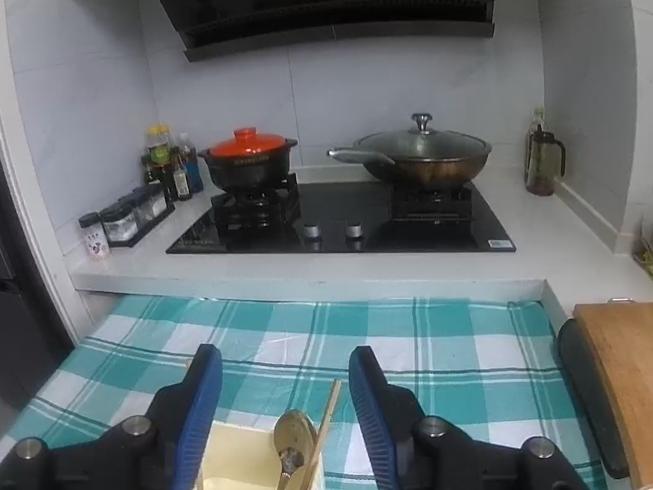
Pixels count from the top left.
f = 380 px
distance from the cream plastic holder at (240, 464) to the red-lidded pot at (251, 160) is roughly 642 mm
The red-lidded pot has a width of 196 mm.
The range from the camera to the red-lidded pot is 822 mm.
